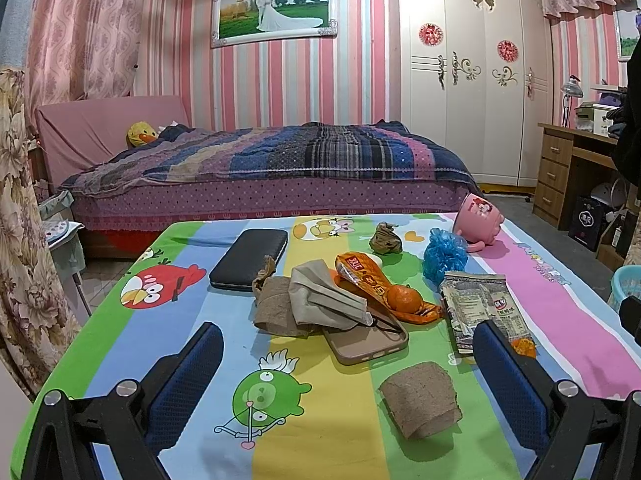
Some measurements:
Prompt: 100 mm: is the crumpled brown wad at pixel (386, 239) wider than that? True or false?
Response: false

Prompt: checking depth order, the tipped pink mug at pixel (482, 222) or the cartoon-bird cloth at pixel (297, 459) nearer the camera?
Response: the cartoon-bird cloth

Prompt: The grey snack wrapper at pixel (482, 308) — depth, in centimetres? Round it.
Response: 31 cm

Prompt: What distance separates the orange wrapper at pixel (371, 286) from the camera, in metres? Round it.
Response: 0.35 m

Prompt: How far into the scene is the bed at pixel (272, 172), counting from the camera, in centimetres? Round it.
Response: 119 cm

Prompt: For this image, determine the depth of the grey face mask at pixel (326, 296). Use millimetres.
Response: 295 mm

